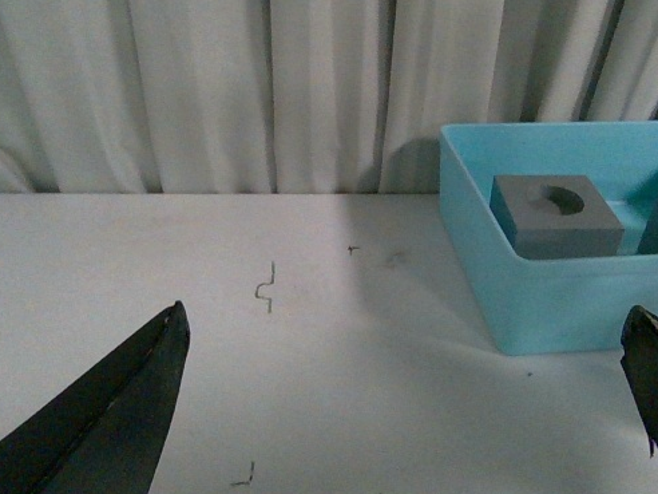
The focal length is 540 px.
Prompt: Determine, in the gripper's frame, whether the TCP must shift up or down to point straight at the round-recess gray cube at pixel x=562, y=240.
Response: down

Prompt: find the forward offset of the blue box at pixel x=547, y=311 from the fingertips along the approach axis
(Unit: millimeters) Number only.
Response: 228

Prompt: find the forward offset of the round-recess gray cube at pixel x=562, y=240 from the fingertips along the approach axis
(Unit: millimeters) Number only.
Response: 273

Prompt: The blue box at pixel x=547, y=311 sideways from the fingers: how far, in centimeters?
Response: right by 14

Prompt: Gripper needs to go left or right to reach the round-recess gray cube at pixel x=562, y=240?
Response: right

